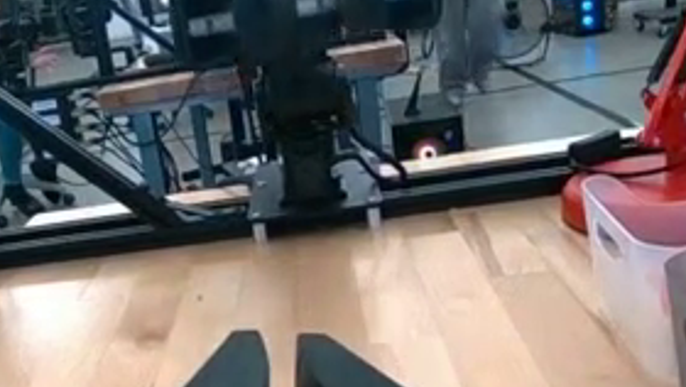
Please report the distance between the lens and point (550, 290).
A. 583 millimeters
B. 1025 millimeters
A.

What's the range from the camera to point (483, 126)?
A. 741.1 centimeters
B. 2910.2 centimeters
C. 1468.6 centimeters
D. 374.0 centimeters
D.

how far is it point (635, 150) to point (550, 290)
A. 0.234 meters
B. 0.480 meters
A.

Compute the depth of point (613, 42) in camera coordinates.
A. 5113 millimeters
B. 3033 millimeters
A.

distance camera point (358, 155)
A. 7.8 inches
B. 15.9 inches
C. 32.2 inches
C.

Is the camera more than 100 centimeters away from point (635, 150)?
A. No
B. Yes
A.

